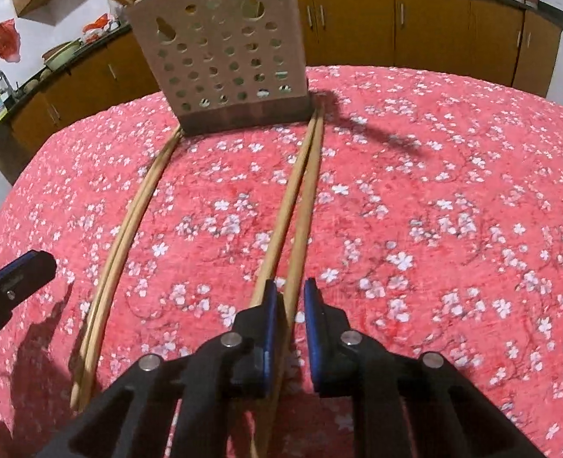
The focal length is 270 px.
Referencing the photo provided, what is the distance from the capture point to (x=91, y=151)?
280mm

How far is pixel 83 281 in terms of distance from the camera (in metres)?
0.160

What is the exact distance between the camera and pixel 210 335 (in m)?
0.126

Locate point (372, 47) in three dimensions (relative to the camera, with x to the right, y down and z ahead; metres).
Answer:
(0.438, -0.884, 1.029)

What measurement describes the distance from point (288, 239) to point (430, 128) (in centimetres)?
16.0

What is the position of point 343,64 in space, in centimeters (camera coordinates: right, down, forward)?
(30.6, -82.3, 113.2)

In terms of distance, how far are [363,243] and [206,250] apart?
0.300ft

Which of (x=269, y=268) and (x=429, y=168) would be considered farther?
(x=429, y=168)

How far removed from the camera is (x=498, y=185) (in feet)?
0.482

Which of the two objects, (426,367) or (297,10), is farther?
(297,10)

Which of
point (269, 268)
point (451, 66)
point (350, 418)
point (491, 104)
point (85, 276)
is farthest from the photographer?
point (451, 66)

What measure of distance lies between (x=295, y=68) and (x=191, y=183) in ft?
0.400

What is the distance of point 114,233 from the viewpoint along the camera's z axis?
18.2cm

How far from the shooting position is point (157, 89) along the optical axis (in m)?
1.271

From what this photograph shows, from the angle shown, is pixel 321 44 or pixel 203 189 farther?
pixel 321 44

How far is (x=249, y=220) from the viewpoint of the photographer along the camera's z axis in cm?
16.4

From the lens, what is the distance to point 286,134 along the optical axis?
0.701ft

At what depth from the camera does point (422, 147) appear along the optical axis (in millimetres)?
180

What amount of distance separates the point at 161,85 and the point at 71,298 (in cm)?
19.3

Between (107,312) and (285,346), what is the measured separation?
11.7 centimetres

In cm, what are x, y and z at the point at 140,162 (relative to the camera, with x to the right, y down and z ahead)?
(-14.1, -6.5, 23.3)

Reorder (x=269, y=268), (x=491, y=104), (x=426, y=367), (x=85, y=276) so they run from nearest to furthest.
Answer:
1. (x=426, y=367)
2. (x=269, y=268)
3. (x=85, y=276)
4. (x=491, y=104)

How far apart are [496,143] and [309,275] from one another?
20.7 centimetres
